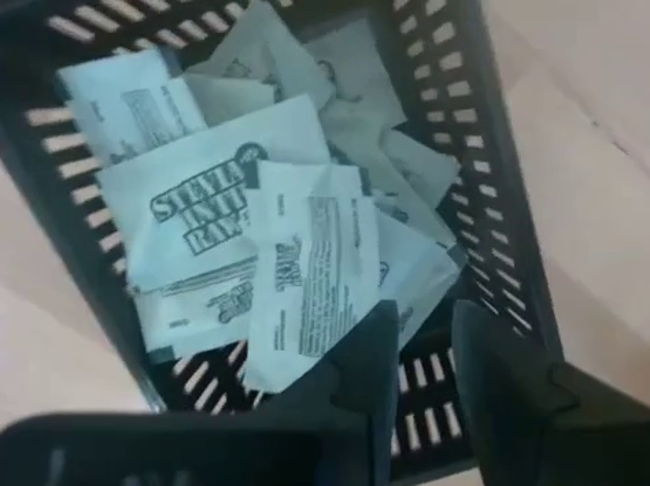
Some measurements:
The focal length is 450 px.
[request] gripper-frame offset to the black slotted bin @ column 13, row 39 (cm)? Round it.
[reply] Left: 9 cm, up: 6 cm, forward: 1 cm
